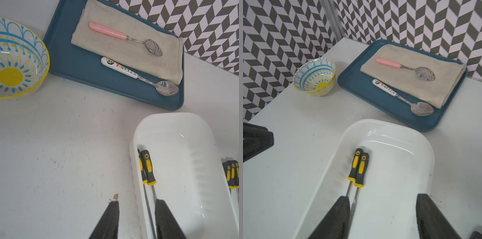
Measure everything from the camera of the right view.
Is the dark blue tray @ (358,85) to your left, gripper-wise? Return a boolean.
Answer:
True
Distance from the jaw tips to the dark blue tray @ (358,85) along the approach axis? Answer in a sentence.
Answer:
Measured along the approach axis, the fingertips are short of the dark blue tray @ (358,85) by 344 mm.
